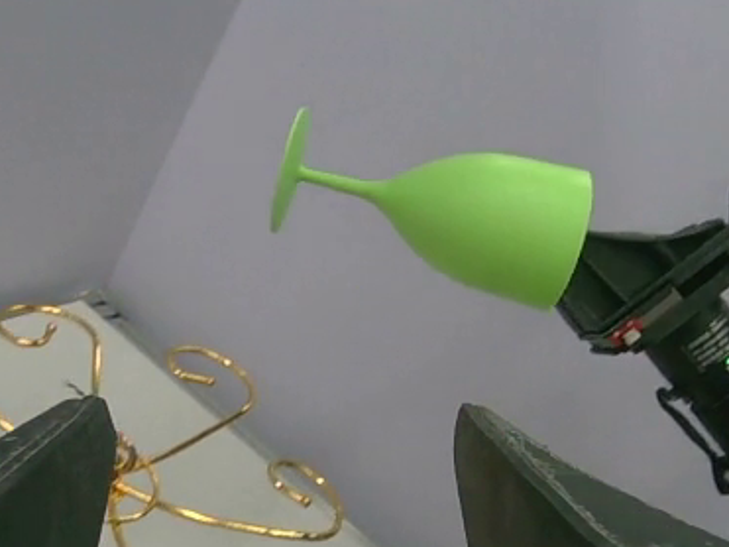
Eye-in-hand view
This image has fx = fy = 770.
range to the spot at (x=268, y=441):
105.4 cm
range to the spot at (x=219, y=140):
101.8 cm
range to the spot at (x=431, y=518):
99.0 cm
